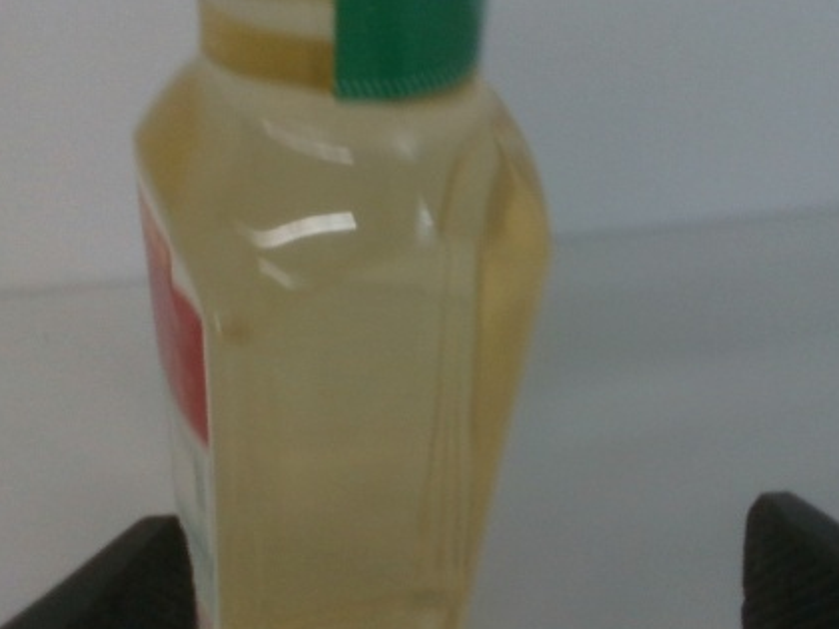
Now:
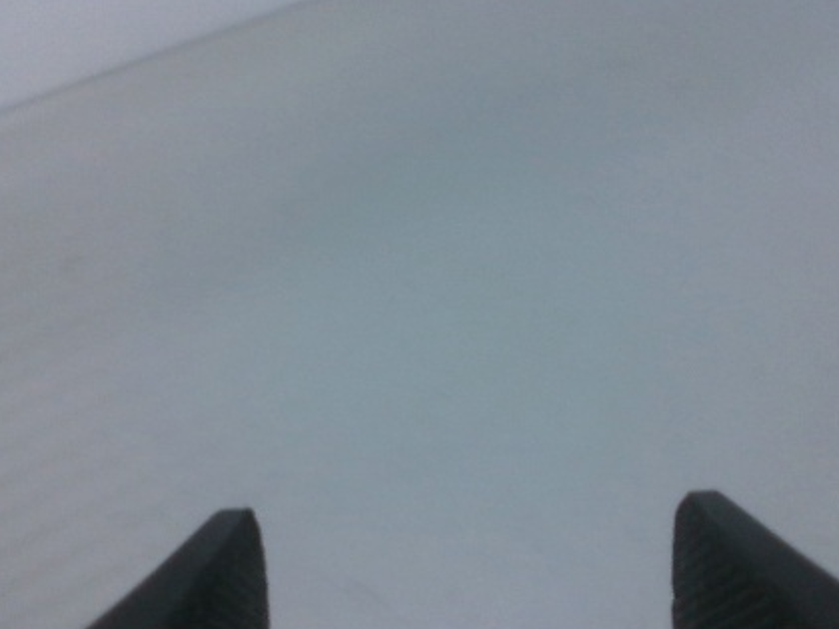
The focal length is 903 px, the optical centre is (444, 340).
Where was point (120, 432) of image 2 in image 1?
out of view
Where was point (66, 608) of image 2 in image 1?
out of view
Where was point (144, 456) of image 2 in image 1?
out of view
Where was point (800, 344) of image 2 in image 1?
out of view
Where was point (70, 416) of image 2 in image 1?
out of view
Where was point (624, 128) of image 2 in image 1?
hidden
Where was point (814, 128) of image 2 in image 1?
out of view
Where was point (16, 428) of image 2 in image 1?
out of view
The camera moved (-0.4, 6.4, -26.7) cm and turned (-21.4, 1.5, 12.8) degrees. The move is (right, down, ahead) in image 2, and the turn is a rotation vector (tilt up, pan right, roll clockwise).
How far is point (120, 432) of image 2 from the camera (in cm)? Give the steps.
Match in image 1: out of view, so can't triangulate
Depth ≈ 45.5 cm
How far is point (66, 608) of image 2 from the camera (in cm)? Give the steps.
Match in image 1: out of view, so can't triangulate
Depth ≈ 41.0 cm
